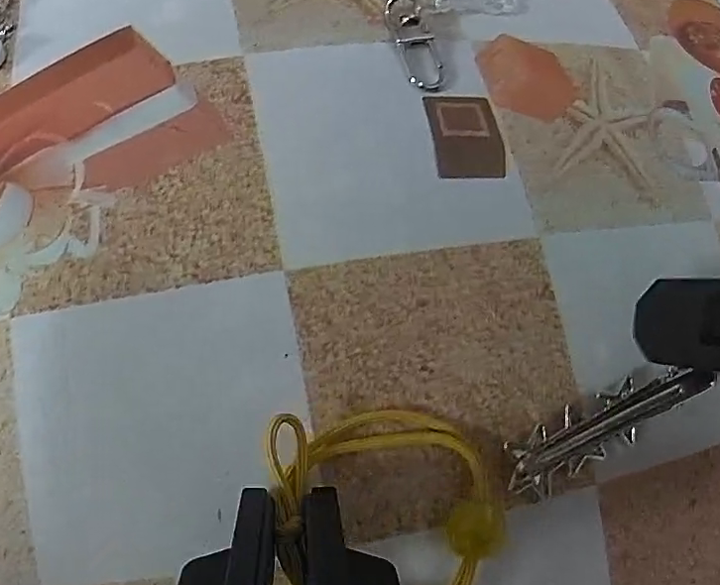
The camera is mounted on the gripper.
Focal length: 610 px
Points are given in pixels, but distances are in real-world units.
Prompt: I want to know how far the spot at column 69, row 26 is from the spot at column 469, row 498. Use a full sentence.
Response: Measured in 3D, the distance from the spot at column 69, row 26 to the spot at column 469, row 498 is 6.7 in.

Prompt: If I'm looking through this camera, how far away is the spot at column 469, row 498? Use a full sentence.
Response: The range from the camera to the spot at column 469, row 498 is 5.2 in.

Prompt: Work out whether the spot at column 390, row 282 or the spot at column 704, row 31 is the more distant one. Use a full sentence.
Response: When the spot at column 390, row 282 and the spot at column 704, row 31 are compared by camera distance, the farther is the spot at column 704, row 31.

